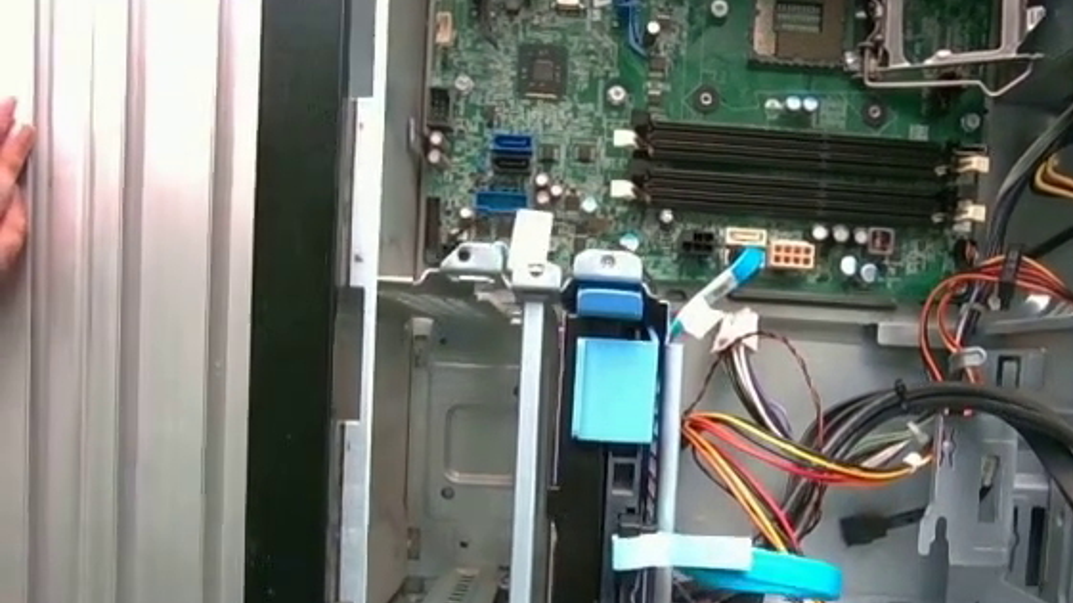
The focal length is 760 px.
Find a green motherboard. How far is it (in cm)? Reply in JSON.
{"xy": [716, 46], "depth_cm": 32.9}
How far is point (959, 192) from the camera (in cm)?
31.8
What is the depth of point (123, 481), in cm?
34.8
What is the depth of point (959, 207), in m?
0.324
